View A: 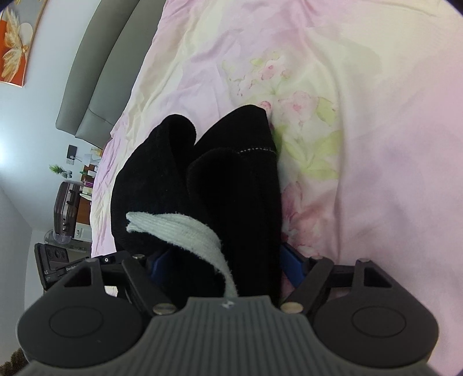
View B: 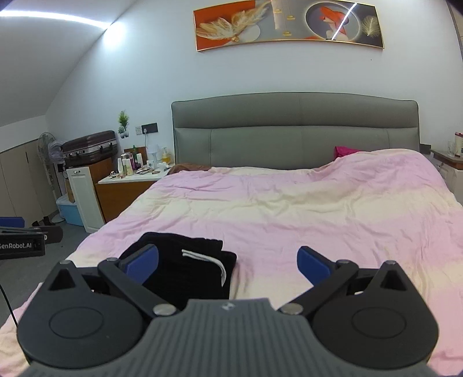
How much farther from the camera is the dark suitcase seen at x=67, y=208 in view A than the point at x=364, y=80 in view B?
37.3 centimeters
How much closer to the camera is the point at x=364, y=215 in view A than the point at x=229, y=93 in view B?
137.3 centimeters
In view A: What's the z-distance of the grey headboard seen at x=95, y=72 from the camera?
93.3 centimeters
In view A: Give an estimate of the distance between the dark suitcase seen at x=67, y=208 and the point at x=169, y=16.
184.9 centimeters
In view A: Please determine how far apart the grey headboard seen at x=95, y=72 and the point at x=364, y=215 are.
139.7 centimeters
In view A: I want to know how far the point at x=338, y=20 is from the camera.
13.2 centimeters
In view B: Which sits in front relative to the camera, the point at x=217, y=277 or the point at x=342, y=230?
the point at x=217, y=277
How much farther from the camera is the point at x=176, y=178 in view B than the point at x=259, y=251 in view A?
105.7 centimeters
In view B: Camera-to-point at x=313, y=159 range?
126.6 centimeters
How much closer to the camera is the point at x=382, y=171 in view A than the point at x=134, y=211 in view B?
78.0 centimeters
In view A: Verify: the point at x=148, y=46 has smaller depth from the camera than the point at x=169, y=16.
no
